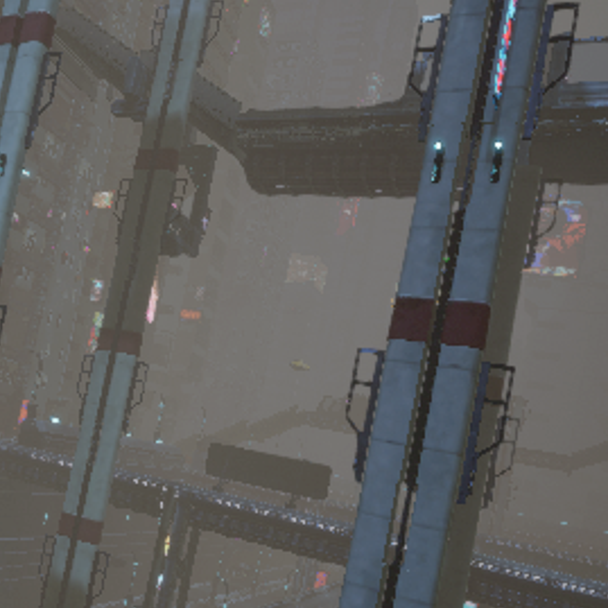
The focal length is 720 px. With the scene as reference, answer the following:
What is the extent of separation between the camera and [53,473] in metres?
41.4

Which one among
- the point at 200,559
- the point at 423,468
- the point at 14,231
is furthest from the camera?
the point at 200,559

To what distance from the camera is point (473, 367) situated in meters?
18.3

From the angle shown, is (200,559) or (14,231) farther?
(200,559)

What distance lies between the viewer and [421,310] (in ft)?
62.1

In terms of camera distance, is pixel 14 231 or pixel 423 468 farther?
pixel 14 231

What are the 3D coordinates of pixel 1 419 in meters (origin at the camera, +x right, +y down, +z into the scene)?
(-27.19, 10.24, 60.14)

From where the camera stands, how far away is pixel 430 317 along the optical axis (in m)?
18.8

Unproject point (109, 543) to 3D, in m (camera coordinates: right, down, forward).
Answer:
(-16.10, 19.87, 56.16)

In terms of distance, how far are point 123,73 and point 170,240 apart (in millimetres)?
9134

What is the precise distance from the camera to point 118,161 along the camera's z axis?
3100 inches

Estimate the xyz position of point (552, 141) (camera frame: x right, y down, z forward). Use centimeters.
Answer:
(928, -615, 3261)

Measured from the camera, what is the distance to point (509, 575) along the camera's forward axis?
33.2 meters

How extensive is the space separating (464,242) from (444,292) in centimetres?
128

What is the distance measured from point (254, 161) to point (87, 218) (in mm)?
39073

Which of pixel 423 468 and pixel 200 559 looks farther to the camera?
pixel 200 559

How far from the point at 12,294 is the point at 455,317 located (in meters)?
53.3

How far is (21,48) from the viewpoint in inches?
988

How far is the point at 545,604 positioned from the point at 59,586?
2147 cm

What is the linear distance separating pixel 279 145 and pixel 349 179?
144 inches

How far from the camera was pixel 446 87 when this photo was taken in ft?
66.8

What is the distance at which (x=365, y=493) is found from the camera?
713 inches

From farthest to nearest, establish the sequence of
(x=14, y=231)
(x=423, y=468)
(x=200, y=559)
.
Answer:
(x=200, y=559) → (x=14, y=231) → (x=423, y=468)
